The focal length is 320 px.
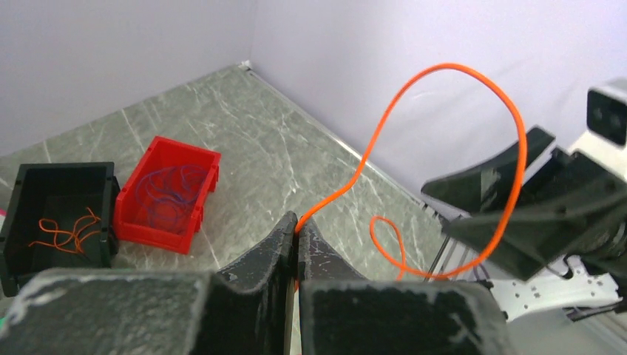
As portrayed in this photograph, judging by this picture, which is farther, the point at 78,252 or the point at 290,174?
the point at 290,174

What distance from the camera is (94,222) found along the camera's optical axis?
516mm

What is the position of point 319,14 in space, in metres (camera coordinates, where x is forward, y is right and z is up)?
(0.710, 0.016, 0.369)

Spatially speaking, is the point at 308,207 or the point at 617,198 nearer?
the point at 617,198

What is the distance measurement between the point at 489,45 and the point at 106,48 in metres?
0.683

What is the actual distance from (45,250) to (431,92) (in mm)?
731

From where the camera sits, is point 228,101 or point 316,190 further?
point 228,101

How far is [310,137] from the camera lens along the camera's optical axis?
2.598ft

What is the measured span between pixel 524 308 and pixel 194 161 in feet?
1.934

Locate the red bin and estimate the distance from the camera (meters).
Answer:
(159, 235), 0.498 meters

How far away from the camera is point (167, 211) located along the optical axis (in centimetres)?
56.6

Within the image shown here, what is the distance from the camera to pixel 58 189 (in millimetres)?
517

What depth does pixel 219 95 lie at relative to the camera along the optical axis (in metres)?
0.787

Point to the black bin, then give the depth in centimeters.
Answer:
(62, 171), 48.8 centimeters

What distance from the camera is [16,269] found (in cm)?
42.1

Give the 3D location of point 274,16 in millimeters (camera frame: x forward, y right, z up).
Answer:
(785, -94, 402)

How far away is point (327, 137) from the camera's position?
80.9 cm

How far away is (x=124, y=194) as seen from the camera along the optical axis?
48.2 cm

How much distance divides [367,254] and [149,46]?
0.606 m
